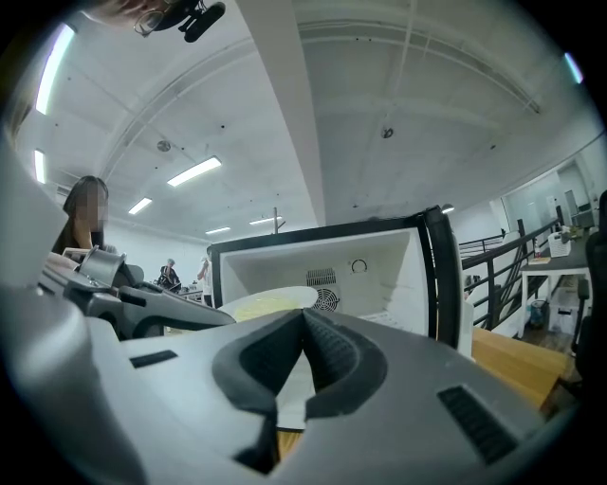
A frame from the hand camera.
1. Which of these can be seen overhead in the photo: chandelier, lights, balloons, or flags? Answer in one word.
Lights
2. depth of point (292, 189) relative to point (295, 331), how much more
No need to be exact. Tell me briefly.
Just about 4.3 meters.
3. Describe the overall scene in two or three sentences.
A wide fisheye view shows a large indoor room with a white ceiling and long bright lights. A grey gripper with black fingertips fills the foreground, in front of an open compartment with a white interior and a dark frame. A few people are on the left side, and a dark railing and a table are on the right.
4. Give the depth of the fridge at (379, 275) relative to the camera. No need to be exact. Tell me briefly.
Roughly 0.4 meters.
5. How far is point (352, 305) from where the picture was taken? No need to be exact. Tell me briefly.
Maybe 0.4 meters.
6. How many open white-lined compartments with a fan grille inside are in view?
There is one open white-lined compartment.
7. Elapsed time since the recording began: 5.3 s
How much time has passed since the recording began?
5.3 seconds
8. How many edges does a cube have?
A cube has twelve edges.
